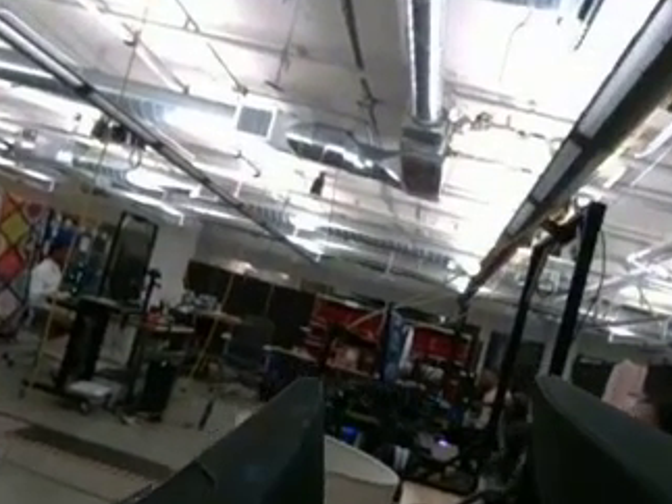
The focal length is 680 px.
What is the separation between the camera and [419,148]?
4.758 metres

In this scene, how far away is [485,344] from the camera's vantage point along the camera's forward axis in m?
5.058

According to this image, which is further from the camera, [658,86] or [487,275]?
[487,275]

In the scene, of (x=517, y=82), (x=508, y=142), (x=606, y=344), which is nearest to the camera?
(x=517, y=82)

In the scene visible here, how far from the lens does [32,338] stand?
571.7 cm

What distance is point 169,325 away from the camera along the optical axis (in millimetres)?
5732

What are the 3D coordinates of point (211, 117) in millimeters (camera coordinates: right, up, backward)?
(-954, 1028, -5335)

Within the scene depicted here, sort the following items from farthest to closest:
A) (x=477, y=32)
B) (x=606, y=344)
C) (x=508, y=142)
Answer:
(x=606, y=344) > (x=508, y=142) > (x=477, y=32)

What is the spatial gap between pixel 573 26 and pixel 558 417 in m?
2.720

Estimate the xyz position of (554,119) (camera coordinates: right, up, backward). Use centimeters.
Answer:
(135.4, 81.4, -414.9)

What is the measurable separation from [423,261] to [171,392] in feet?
7.819

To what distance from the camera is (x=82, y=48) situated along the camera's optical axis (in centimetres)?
497.6

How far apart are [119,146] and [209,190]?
810mm

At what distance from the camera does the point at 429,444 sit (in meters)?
3.018

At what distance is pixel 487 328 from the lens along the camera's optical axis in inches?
207.12

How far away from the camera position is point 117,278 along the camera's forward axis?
571.8 cm

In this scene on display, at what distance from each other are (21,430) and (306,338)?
7.077ft

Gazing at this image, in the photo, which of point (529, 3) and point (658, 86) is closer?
point (658, 86)

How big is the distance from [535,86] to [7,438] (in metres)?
3.927

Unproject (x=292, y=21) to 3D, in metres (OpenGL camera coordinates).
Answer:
(-0.251, 1.354, -4.091)

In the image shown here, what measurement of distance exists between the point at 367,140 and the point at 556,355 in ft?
12.610

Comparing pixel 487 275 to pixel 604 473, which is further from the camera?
pixel 487 275

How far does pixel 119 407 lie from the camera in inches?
220.14
